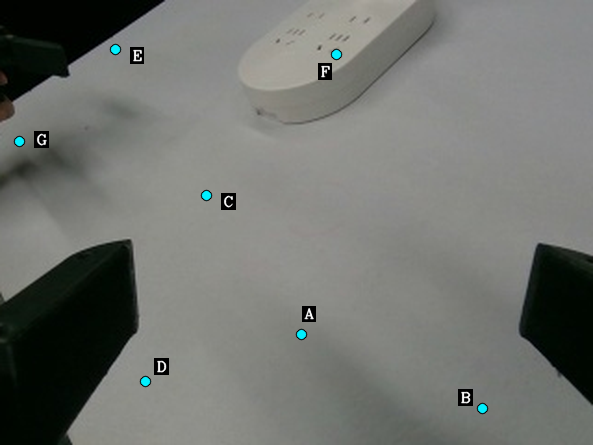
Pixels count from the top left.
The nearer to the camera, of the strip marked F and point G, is the strip marked F.
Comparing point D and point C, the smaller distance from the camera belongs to point D.
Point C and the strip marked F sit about 12.9 cm from each other.
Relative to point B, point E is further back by 35.4 cm.
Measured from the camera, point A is 18.8 cm away.
